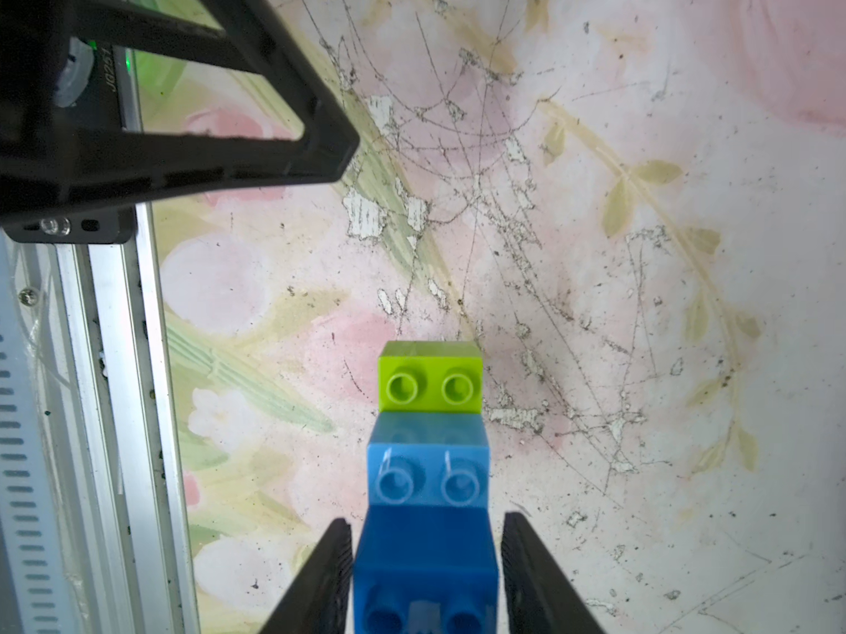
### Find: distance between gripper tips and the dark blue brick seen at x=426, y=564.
around 15 millimetres

